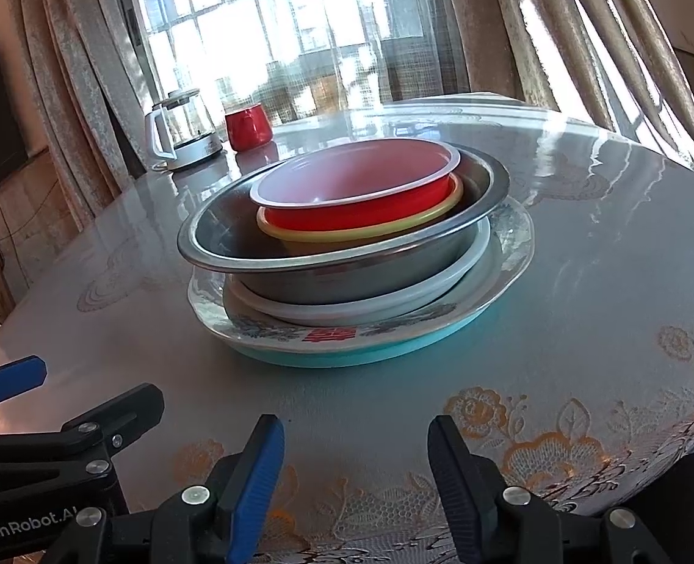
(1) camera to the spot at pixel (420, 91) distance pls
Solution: 112.6 centimeters
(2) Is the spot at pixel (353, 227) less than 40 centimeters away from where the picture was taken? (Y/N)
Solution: Y
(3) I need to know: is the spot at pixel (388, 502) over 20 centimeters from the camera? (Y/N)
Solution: N
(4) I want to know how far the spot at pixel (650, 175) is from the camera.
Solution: 31.6 centimeters
